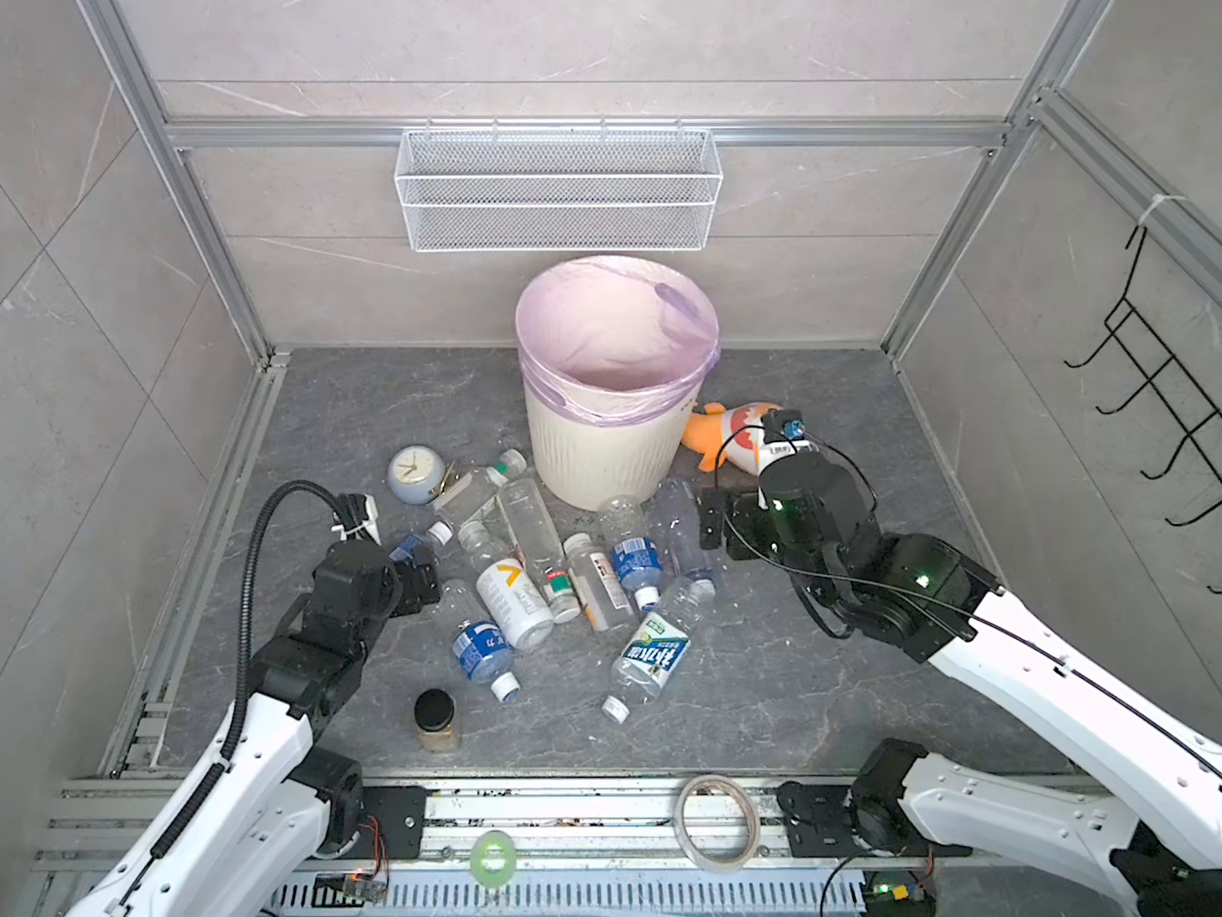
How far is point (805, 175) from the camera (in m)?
0.998
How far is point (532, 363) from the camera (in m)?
0.809
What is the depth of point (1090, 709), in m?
0.430
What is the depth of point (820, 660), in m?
0.873
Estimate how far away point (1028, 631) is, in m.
0.463
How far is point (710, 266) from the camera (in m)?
1.128
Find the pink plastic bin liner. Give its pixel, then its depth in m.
(604, 342), 1.015 m
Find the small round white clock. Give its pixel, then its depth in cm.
(415, 469), 101.0 cm
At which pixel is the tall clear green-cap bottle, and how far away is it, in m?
(522, 505), 1.010 m
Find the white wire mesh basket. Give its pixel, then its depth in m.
(663, 202), 0.893 m
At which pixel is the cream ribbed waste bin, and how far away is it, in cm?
(581, 463), 90.9 cm
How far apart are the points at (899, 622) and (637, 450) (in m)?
0.438
